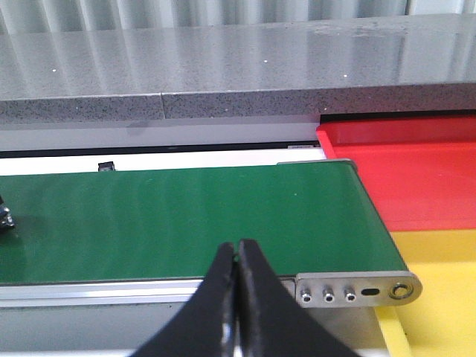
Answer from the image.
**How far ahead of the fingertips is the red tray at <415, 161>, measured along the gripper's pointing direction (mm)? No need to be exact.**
367mm

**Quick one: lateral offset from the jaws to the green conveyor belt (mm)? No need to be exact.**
92mm left

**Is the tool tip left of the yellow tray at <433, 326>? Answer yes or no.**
yes

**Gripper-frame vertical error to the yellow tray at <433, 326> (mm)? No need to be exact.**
134mm down

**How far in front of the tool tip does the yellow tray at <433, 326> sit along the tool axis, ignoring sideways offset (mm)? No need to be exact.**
119mm

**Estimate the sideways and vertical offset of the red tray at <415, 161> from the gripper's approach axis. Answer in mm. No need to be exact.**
233mm right; 91mm down

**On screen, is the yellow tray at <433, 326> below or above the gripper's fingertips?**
below

